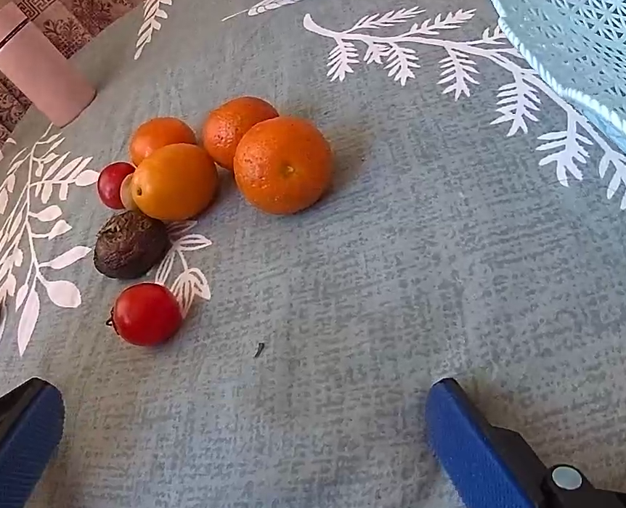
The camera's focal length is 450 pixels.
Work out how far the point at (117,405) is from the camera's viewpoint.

The camera is 15.9cm from the point at (117,405).

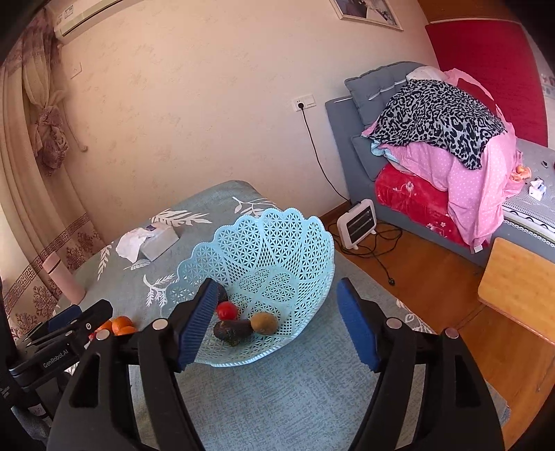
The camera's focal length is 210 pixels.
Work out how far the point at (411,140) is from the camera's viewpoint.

The camera is 93.3cm from the point at (411,140).

